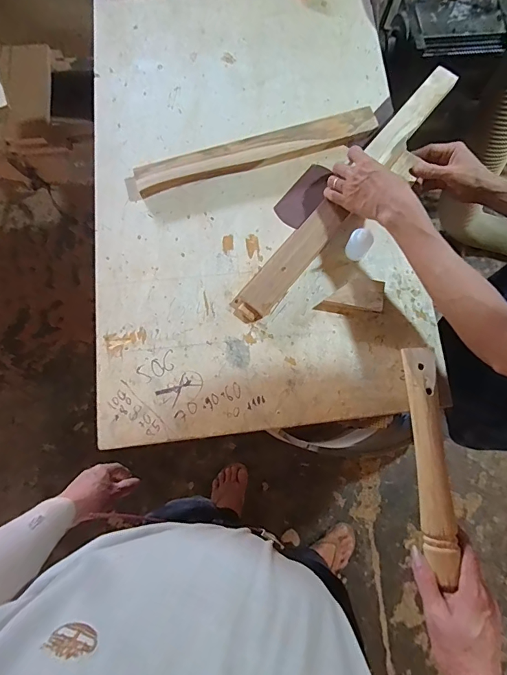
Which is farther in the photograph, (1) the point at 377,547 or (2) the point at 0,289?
(2) the point at 0,289

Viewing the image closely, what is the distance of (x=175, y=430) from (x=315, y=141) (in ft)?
1.670

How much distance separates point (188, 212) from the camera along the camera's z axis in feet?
2.159

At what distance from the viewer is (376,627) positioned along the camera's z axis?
53.84 inches

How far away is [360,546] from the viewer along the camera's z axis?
141.8cm

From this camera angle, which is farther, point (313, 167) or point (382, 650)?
point (382, 650)

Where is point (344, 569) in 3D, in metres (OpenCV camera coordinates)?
(0.303, 0.771, 1.395)

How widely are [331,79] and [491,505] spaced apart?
1461 millimetres

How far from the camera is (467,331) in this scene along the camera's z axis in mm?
493

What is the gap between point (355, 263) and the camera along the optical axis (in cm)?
63.5

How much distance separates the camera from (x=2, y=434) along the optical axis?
151.8 centimetres

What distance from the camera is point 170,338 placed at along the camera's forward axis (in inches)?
24.33

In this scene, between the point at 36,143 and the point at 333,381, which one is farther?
the point at 36,143

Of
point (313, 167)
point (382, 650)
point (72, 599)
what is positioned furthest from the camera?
point (382, 650)

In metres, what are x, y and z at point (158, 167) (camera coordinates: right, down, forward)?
(-0.153, -0.273, 0.656)

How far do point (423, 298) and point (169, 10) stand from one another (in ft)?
2.306

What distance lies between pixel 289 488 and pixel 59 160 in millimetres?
1273

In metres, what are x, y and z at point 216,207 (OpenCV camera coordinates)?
(-0.059, -0.210, 0.657)

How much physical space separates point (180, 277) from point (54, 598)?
1.439 ft

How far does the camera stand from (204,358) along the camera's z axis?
61.1 centimetres

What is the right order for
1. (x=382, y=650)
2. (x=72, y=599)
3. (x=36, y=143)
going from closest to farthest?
1. (x=72, y=599)
2. (x=36, y=143)
3. (x=382, y=650)

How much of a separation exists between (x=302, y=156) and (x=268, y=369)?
35.8 cm

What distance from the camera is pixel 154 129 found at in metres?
0.695
